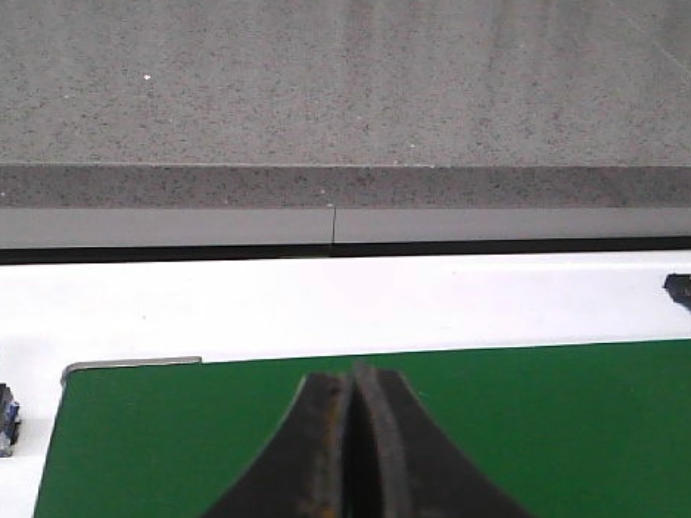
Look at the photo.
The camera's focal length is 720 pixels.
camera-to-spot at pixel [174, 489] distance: 36.7 cm
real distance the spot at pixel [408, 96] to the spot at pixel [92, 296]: 32.9 cm
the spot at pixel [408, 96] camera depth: 66.7 cm
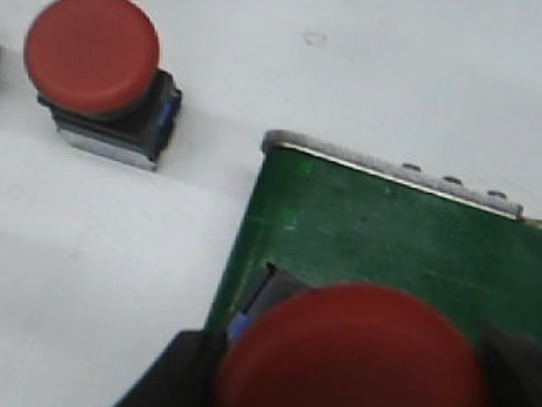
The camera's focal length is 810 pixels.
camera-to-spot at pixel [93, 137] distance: 28.9 cm
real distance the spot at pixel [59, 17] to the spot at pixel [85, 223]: 8.7 cm
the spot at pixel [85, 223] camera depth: 30.7 cm
